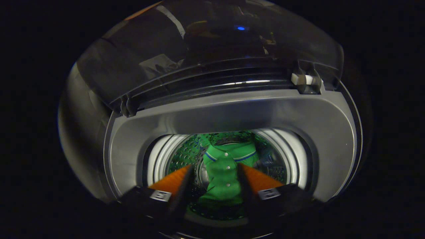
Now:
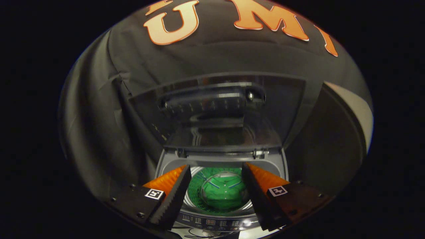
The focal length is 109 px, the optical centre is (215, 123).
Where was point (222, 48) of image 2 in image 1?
out of view
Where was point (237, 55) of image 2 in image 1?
out of view
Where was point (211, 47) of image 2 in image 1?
out of view
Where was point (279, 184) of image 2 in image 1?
on the gripper
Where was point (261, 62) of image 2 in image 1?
out of view
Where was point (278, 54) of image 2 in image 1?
out of view
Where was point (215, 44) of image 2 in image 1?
out of view
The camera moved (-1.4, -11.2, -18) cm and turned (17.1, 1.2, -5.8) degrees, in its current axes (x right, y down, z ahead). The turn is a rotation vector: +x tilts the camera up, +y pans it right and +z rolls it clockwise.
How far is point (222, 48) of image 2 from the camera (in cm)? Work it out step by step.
In image 1: out of view, so can't triangulate
Depth: about 33.3 cm
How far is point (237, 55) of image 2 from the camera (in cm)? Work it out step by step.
In image 1: out of view, so can't triangulate
Depth: about 34.7 cm
